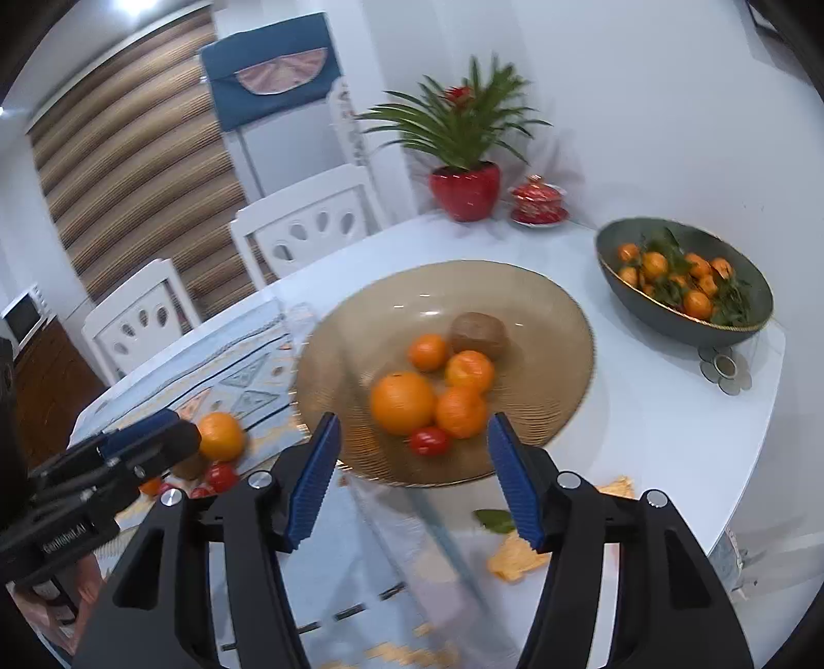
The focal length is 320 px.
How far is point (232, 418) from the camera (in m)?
0.29
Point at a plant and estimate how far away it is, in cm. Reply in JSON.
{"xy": [456, 124], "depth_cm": 48.1}
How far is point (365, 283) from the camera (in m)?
0.53
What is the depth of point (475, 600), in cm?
15.5
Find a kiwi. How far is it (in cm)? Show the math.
Pixel: (473, 331)
Edge pixels: (449, 329), (508, 340)
Size in pixels = √((508 - 449)² + (340 - 329)²) = 60 px
Actual size ≈ 6.0 cm
Distance from the camera = focal length × actual size / size in pixels = 320 × 6.0 / 60 = 32.0 cm
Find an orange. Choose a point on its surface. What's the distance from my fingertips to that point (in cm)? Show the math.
Where the fingertips would meet: at (415, 427), depth ≈ 12.9 cm
Orange: at (401, 400), depth ≈ 26.2 cm
Ahead = object depth - fingertip depth = 26.2 - 12.9 = 13.3 cm
Right of the fingertips ≈ -1.0 cm
Down from the fingertips ≈ 1.4 cm
Distance = √(ahead² + right² + down²) = √(13.3² + (-1.0)² + 1.4²) = 13.4 cm
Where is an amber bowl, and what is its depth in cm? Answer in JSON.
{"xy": [545, 372], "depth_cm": 27.8}
